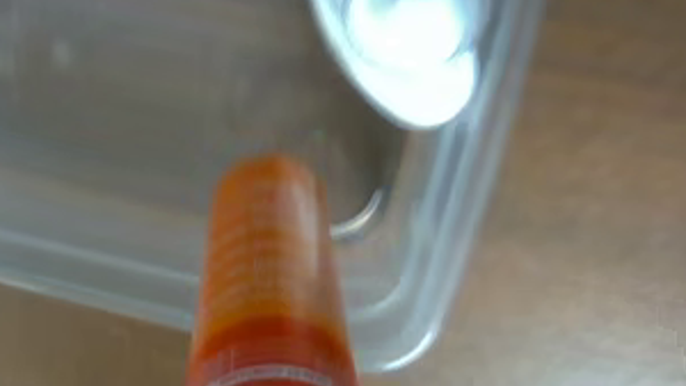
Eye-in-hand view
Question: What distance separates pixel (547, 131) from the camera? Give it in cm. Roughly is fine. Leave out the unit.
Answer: 31

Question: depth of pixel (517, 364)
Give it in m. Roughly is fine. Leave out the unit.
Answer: 0.33

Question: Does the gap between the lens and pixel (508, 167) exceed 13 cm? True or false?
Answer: True.

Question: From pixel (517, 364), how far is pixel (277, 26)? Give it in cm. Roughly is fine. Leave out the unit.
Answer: 17

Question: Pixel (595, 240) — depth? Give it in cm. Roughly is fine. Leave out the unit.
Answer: 32

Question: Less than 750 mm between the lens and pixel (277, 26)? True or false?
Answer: True.

